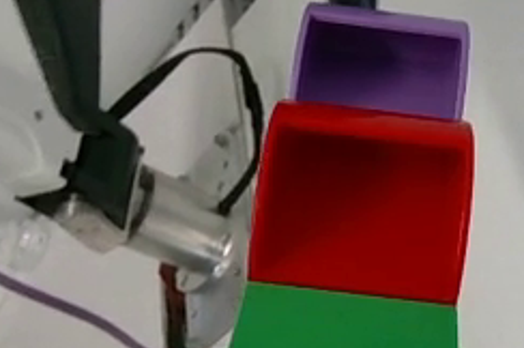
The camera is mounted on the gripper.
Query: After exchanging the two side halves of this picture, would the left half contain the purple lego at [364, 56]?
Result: yes
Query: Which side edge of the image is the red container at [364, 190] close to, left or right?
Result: right
